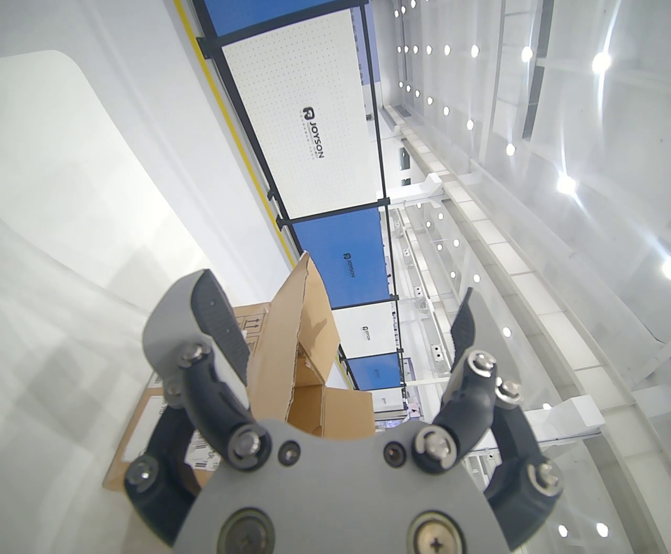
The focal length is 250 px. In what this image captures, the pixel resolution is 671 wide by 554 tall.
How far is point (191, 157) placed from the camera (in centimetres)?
144.0

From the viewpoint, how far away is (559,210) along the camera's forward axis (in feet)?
14.337

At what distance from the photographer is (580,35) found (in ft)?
9.856

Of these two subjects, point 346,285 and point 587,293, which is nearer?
point 346,285

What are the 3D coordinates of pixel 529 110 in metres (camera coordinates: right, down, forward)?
(3.445, -3.060, 4.326)

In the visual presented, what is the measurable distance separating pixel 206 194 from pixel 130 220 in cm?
140.3

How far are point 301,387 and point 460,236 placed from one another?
731.1cm

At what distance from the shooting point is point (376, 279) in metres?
3.253

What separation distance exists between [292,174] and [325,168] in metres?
0.322

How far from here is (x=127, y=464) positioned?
0.840ft

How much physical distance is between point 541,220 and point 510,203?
814 millimetres

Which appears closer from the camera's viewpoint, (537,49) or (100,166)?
(100,166)

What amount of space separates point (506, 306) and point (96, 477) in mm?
6686

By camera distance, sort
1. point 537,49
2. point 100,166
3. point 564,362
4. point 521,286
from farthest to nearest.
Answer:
point 521,286, point 564,362, point 537,49, point 100,166

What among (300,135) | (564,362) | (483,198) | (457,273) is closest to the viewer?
(300,135)

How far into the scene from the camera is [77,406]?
0.799 ft

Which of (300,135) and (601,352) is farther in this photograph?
(601,352)

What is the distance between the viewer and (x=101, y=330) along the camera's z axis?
282 mm

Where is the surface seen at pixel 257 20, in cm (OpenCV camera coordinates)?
(-57.1, -173.3, 157.5)

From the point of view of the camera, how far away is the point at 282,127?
2082 millimetres

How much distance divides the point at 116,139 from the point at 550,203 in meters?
6.043

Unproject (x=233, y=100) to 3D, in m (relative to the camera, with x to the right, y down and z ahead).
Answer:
(-0.874, -1.412, 1.943)

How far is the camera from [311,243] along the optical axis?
2925 mm
